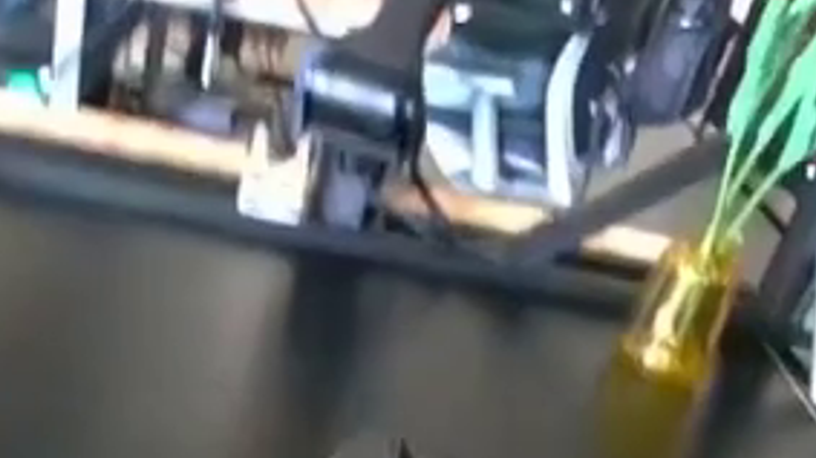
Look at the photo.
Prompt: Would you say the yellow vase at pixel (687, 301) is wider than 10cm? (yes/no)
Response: No

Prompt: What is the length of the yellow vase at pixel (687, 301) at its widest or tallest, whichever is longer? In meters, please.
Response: 0.099

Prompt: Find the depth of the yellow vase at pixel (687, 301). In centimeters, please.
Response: 64.1

